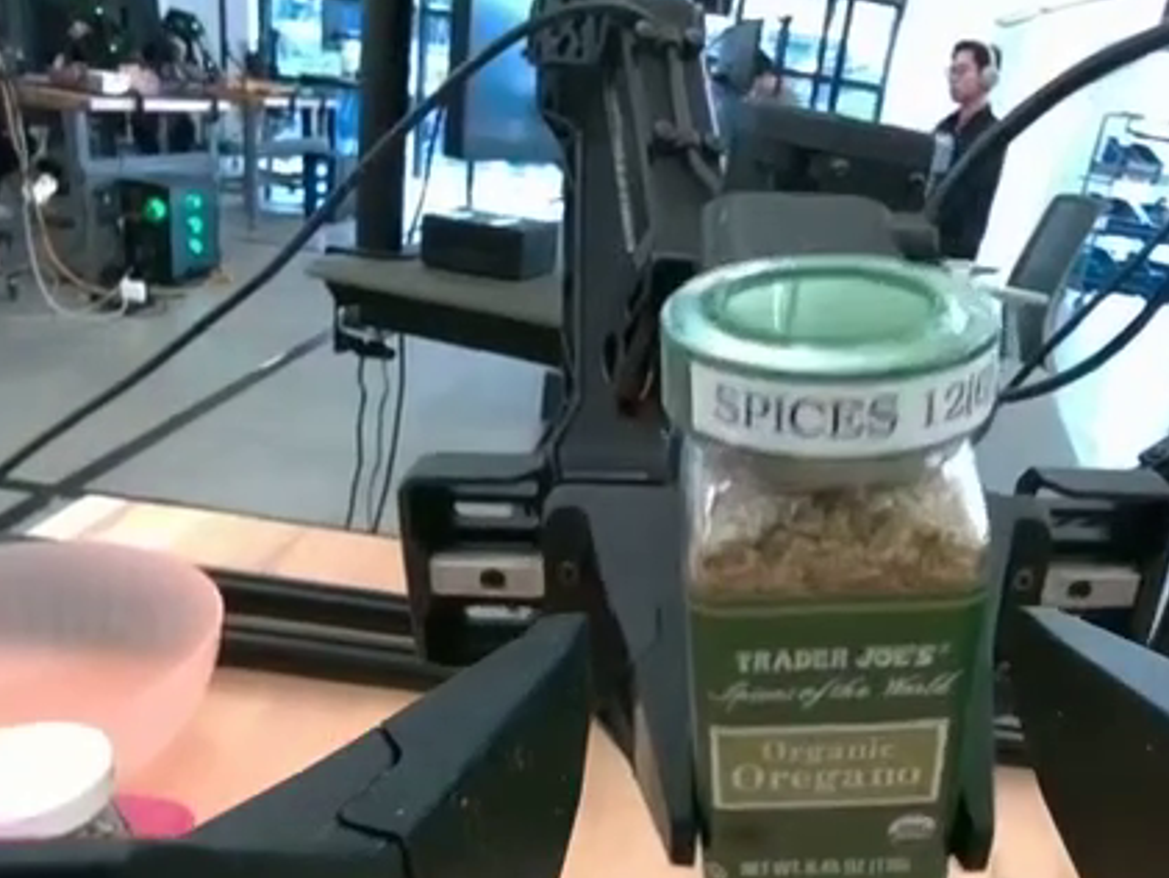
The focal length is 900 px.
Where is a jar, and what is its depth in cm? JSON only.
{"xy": [828, 370], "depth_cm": 10.5}
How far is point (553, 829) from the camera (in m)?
0.091
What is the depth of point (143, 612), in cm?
47.1
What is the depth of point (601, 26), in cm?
42.0
